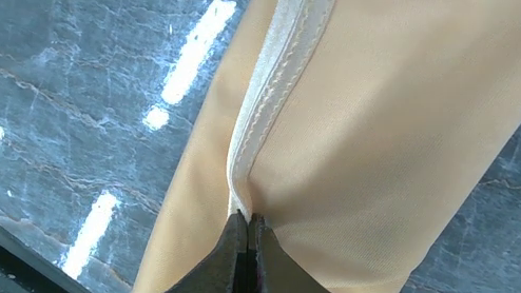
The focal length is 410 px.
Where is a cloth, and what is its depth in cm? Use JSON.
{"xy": [366, 98], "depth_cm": 13.3}
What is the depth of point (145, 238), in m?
0.172
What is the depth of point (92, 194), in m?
0.170
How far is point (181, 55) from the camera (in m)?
0.142
